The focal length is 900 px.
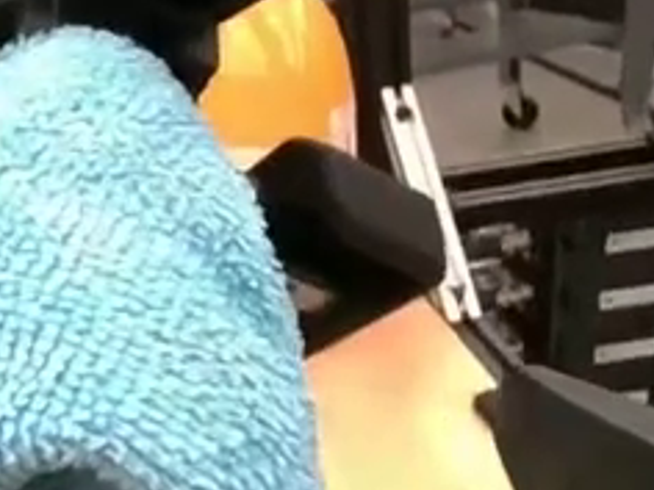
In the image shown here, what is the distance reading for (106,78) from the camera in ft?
0.35

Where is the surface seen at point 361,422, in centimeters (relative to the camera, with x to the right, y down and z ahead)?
(1.5, 8.6, 45.0)

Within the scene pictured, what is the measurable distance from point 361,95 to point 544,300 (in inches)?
8.40

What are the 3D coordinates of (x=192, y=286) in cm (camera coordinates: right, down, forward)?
(-1.3, 0.4, 8.9)

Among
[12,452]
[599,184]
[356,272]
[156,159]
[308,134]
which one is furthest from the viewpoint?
[599,184]

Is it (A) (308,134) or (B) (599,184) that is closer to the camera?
(A) (308,134)

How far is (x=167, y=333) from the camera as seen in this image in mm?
83

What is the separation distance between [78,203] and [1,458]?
0.090 ft

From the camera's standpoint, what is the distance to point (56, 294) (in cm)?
8.1

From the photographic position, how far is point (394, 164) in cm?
58.3

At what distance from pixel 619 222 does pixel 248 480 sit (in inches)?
24.55

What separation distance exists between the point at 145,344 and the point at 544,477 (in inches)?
1.93

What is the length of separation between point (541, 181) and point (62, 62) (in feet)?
1.95

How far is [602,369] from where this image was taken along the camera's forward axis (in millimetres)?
704

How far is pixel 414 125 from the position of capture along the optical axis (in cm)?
58.7

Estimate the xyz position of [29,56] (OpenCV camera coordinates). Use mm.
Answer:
(-38, -24, 110)

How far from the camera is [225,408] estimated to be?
8.2cm

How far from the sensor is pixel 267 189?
186 mm

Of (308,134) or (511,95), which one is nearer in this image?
(308,134)

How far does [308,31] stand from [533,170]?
0.29 m

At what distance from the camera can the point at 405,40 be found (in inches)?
22.80

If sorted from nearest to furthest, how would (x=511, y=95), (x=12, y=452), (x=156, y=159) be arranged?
1. (x=12, y=452)
2. (x=156, y=159)
3. (x=511, y=95)

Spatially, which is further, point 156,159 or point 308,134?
point 308,134
